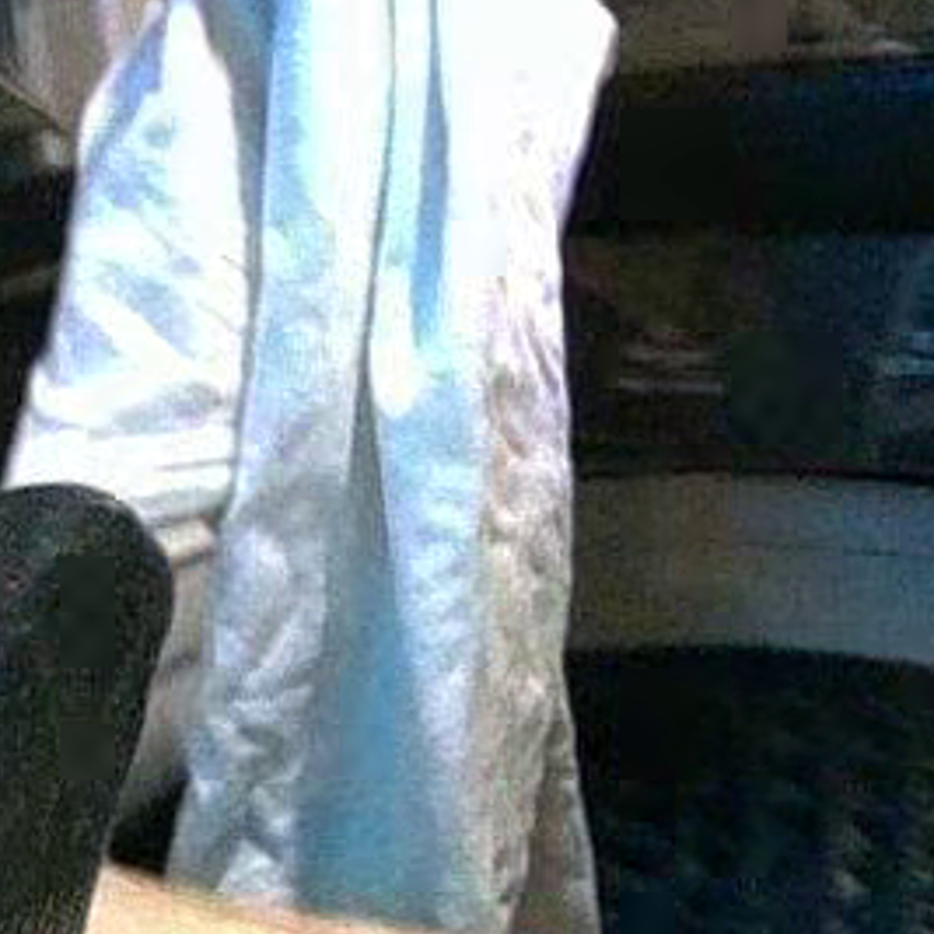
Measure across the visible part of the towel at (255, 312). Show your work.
Real span ≈ 12.1 cm
Opposite edges: (56, 309), (560, 317)
Span in pixels = √((560 - 56)² + (317 - 309)²) = 504 px
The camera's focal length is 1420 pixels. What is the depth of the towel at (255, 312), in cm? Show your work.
Depth = focal length × real span / span in pixels = 1420 × 12.1 / 504 = 34.1 cm
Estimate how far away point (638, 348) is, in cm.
51.7
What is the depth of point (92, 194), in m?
0.321
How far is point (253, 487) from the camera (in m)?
0.327
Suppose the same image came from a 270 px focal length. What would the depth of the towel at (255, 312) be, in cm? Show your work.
Depth = focal length × real span / span in pixels = 270 × 12.1 / 504 = 6.5 cm
